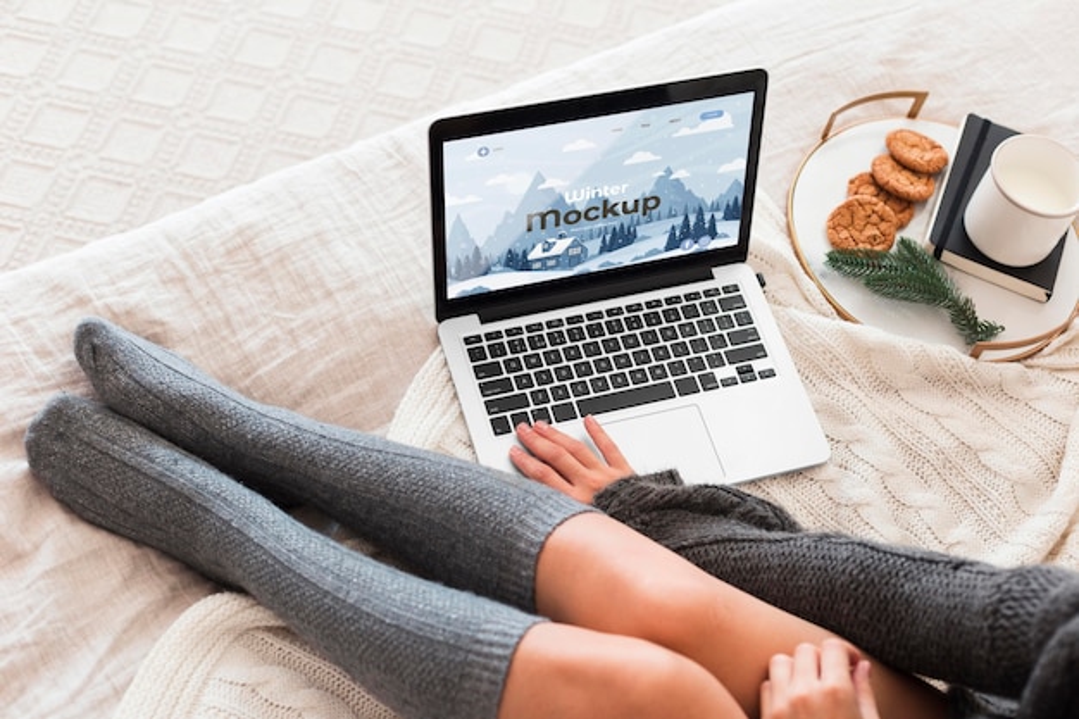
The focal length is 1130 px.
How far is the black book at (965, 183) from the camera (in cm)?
109.0
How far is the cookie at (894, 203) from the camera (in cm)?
113.0
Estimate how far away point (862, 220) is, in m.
1.106
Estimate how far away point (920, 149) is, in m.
1.142
